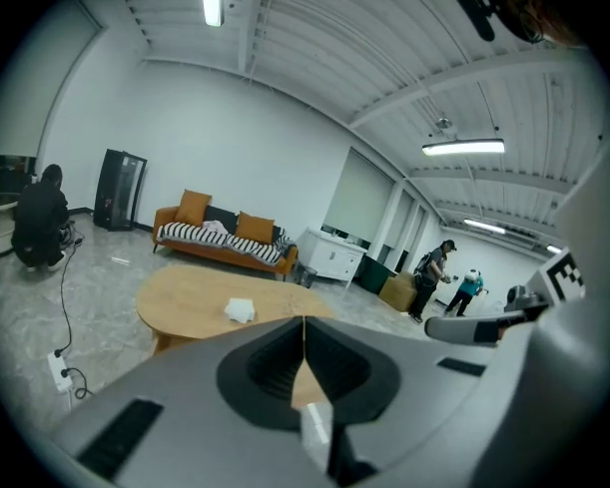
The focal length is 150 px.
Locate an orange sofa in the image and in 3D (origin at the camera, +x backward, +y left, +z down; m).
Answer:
(215, 251), at (-1.505, 0.979, 0.088)

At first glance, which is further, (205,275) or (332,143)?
(332,143)

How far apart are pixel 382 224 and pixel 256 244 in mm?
2875

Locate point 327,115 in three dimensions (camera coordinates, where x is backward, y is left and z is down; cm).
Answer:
(-199.2, -37.3, -208.7)

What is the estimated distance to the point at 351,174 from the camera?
274.3 cm

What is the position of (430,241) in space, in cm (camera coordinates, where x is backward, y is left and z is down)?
(-418.3, -418.2, -9.9)

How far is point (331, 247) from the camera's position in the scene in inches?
89.24

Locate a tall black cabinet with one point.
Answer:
(120, 191)

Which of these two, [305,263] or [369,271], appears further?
[369,271]

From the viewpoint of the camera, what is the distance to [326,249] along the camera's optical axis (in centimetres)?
224.6

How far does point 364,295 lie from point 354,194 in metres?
1.983

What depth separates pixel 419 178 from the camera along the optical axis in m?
2.698

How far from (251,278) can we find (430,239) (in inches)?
218.90

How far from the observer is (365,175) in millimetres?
2876

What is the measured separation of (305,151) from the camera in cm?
218.0

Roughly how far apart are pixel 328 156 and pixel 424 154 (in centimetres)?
186.2

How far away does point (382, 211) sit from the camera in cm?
330.3

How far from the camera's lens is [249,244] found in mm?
1773

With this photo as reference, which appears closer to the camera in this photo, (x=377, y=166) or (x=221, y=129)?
(x=221, y=129)
